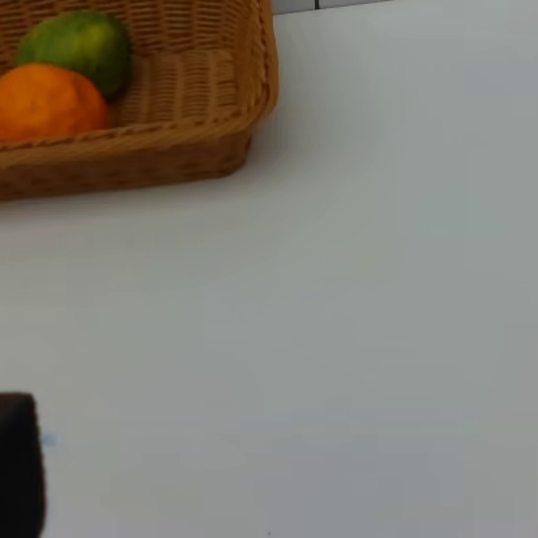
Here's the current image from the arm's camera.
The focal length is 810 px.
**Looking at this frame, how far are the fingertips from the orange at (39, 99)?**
430 mm

